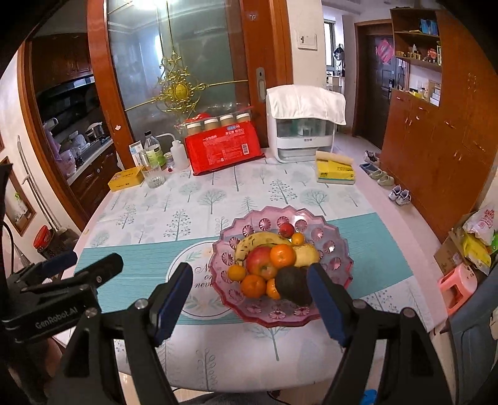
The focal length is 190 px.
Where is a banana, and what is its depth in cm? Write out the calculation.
Position in the image: (261, 240)
Edge pixels: (235, 252), (280, 235)
Apparent size = sqrt((280 - 235)**2 + (252 - 235)**2) = 48 px
Real size ~ 10.7 cm
Depth = focal length * real size / apparent size = 190 * 10.7 / 48 = 42.4 cm
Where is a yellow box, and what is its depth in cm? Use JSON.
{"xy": [126, 182], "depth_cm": 72.5}
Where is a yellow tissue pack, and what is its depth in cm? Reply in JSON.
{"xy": [335, 171], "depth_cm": 57.7}
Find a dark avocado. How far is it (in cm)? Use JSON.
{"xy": [294, 285], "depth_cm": 28.4}
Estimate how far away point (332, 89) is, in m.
2.53
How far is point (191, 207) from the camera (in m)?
0.58
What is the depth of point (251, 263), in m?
0.36
